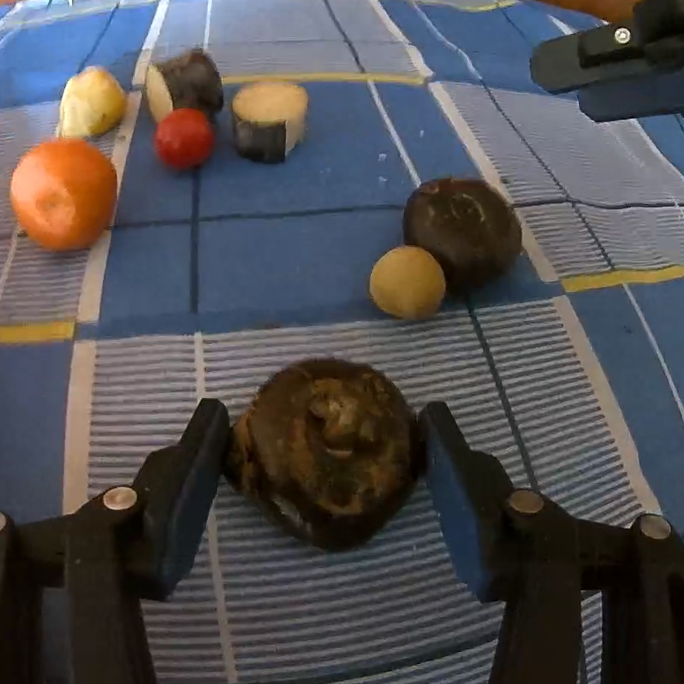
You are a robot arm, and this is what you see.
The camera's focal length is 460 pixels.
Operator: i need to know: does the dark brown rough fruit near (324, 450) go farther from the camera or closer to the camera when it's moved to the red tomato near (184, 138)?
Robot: farther
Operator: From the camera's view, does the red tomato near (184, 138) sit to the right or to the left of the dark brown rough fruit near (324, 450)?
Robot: left
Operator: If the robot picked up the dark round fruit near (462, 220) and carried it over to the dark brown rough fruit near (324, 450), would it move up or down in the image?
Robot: down
